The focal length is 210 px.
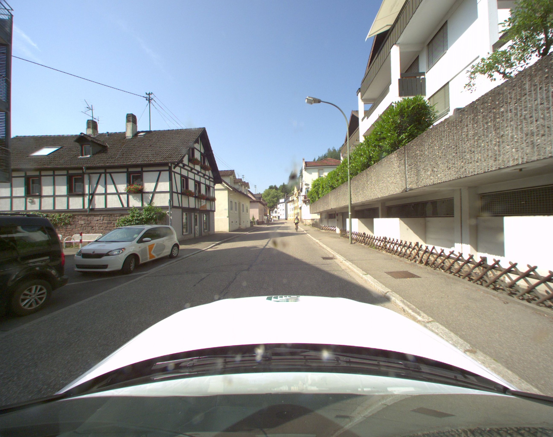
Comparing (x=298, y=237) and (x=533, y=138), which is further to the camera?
(x=298, y=237)

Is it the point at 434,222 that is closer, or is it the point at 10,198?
the point at 434,222

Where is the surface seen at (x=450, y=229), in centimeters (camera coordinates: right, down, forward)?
(540, 37, 658)

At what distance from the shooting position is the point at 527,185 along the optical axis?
4446 millimetres

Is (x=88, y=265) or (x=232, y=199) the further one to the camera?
(x=232, y=199)

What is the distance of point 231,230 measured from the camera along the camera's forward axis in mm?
26001

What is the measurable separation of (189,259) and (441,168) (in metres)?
8.98

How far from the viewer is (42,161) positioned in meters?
14.7

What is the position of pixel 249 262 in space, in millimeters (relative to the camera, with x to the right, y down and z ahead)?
(-1056, 1551, 7151)

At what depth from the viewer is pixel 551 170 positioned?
3.85 m

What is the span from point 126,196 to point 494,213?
18.1 metres

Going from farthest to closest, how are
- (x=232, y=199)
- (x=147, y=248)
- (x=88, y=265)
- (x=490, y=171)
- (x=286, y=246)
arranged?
(x=232, y=199), (x=286, y=246), (x=147, y=248), (x=88, y=265), (x=490, y=171)

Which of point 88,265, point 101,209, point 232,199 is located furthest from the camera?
point 232,199

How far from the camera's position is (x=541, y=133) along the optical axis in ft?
9.12

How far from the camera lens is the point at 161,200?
1380cm

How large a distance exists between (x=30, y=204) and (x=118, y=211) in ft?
20.6

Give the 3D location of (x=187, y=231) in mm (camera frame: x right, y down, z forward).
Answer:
(-7356, 1115, 16370)

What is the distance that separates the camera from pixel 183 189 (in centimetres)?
1598

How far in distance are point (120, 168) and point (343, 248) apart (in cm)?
1500

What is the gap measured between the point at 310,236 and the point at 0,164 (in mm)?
16721

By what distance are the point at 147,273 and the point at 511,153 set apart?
29.6 ft

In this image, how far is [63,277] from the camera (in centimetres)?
442

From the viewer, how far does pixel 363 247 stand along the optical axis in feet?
30.8
